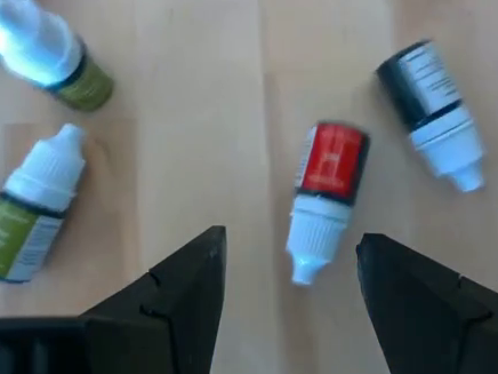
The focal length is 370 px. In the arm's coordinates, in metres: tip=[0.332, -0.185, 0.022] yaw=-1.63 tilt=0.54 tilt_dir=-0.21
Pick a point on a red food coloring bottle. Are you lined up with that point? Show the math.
Red food coloring bottle: at (324, 176)
Going straight down, the gripper lands at: (293, 244)
Gap right in the image ≈ 0.009 m
Gap up in the image ≈ 0.020 m
Image right, in the arm's axes = (cos(yaw), sin(yaw)) = (cos(-1.63), sin(-1.63)) = (-0.059, -0.998)
Image up, in the arm's axes = (-sin(yaw), cos(yaw)) = (0.998, -0.059)
Move = gap right × image right + gap up × image up = 0.009 × (-0.059, -0.998) + 0.020 × (0.998, -0.059) = (0.019, -0.010) m
New position = tip + move = (0.332, -0.185) + (0.019, -0.010) = (0.351, -0.195) m
Length of the move = √(0.019² + (-0.010)²) = 0.021 m
Lined up (within 0.02 m)? 0.021 ≥ 0.02, so no
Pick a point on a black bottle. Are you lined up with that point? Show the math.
Black bottle: at (427, 96)
Going straight down, the gripper lands at: (293, 244)
Gap right in the image ≈ 0.041 m
Gap up in the image ≈ 0.045 m
Image right, in the arm's axes = (cos(yaw), sin(yaw)) = (cos(-1.63), sin(-1.63)) = (-0.059, -0.998)
Image up, in the arm's axes = (-sin(yaw), cos(yaw)) = (0.998, -0.059)
Move = gap right × image right + gap up × image up = 0.041 × (-0.059, -0.998) + 0.045 × (0.998, -0.059) = (0.042, -0.044) m
New position = tip + move = (0.332, -0.185) + (0.042, -0.044) = (0.374, -0.229) m
Length of the move = √(0.042² + (-0.044)²) = 0.061 m
Lined up (within 0.02 m)? 0.061 ≥ 0.02, so no
